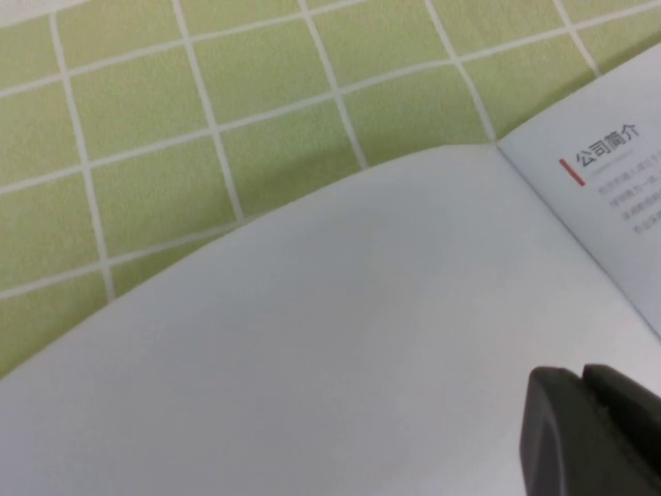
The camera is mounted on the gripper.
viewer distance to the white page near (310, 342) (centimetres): 24
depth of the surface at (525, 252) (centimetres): 25
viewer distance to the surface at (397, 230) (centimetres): 25
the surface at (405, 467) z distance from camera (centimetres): 22
